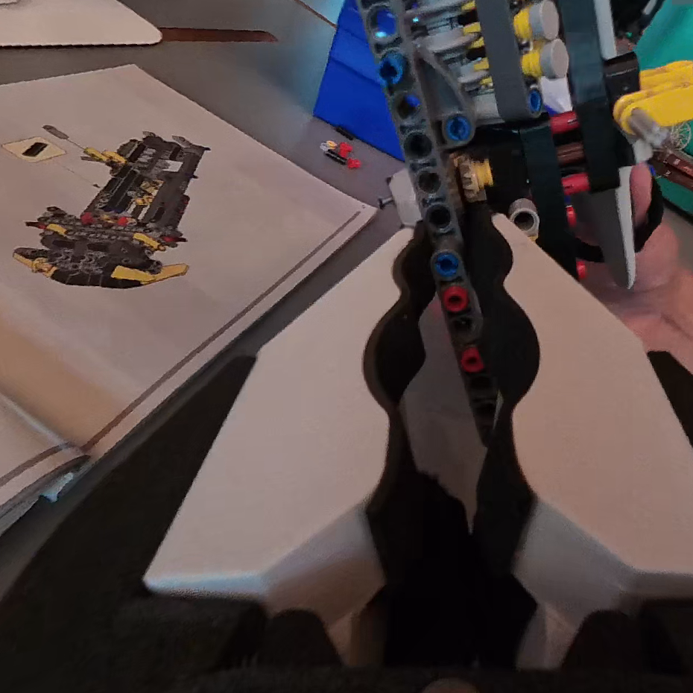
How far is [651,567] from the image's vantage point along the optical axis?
2.44 inches

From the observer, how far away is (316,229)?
0.372 m

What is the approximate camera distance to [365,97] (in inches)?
18.71

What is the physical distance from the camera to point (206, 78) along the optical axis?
1.539ft

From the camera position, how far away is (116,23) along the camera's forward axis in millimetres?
468

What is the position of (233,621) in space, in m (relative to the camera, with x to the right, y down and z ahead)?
(-0.010, 0.027, 0.066)

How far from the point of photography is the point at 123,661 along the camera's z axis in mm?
65

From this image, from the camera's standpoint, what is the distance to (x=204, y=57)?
498 mm

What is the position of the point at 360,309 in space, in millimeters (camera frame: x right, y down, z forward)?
(4, -7, 107)

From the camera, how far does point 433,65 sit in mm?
121

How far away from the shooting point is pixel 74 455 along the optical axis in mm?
203

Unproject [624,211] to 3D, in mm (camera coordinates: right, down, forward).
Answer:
(85, -41, 166)
